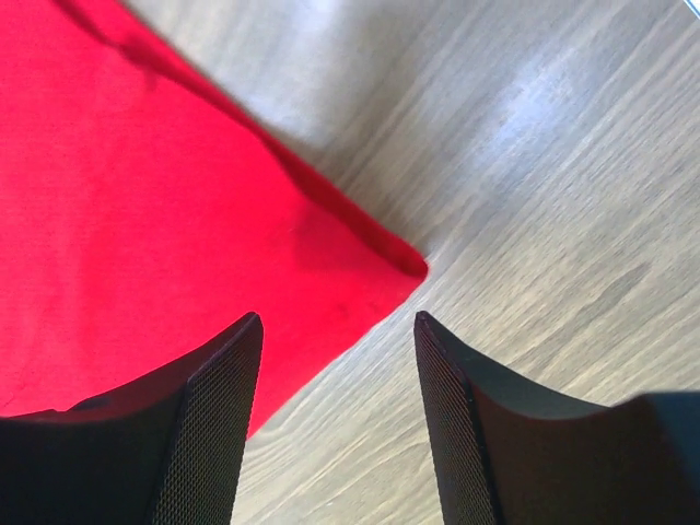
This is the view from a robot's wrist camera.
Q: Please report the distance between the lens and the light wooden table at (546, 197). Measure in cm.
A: 15.7 centimetres
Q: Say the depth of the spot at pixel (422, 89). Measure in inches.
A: 5.6 inches
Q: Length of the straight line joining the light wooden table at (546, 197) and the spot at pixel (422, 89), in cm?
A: 6.0 centimetres
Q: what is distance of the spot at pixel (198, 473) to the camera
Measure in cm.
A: 8.7 centimetres
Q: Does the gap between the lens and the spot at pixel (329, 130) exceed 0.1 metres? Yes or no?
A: yes
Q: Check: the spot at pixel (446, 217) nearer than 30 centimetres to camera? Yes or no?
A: yes
